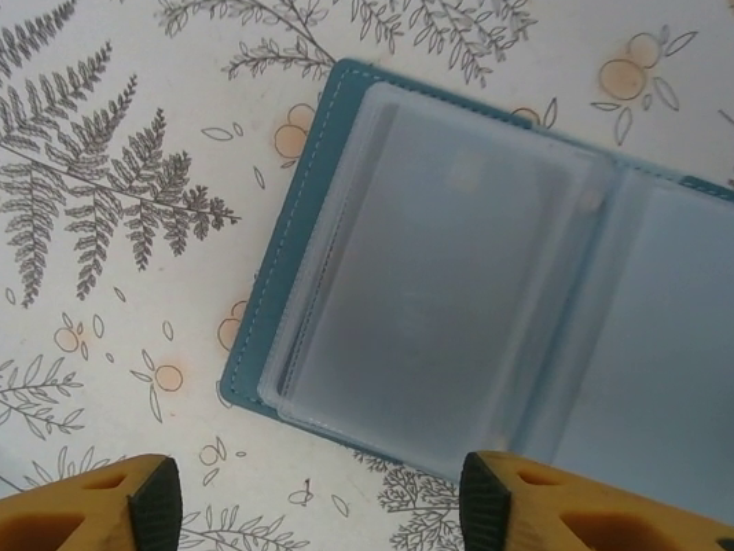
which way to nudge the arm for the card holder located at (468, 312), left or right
Right
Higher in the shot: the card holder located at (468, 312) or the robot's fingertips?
The card holder located at (468, 312)
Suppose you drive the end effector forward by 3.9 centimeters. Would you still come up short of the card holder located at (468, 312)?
Yep
